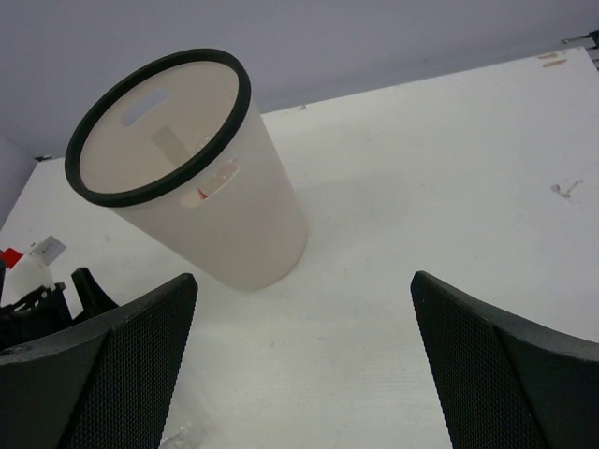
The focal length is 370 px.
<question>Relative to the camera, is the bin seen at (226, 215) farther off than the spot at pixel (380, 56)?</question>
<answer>no</answer>
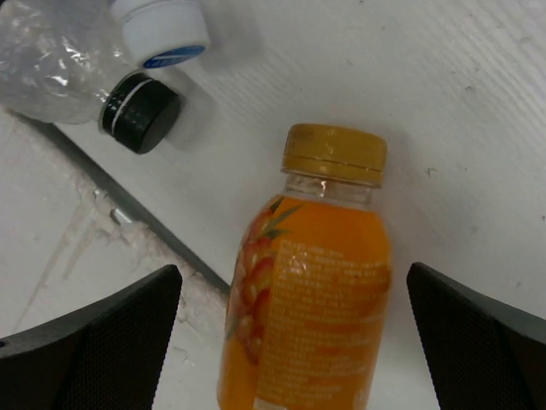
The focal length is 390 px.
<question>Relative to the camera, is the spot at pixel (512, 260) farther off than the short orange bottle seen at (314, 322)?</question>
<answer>yes</answer>
